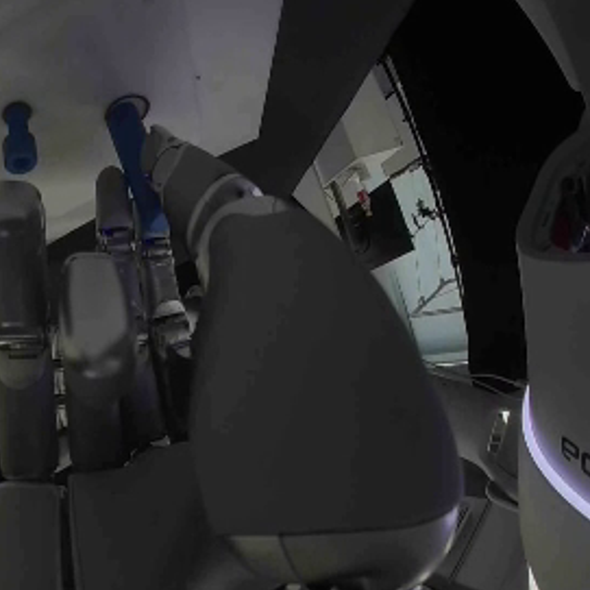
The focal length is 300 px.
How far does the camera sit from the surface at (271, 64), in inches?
5.8 in
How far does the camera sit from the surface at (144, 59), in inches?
3.6 in
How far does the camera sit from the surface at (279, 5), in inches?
4.2 in
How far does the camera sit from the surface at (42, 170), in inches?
4.2 in
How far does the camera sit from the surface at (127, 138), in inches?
4.1 in
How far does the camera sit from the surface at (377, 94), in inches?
65.2 in
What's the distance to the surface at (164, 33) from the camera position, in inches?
3.4 in
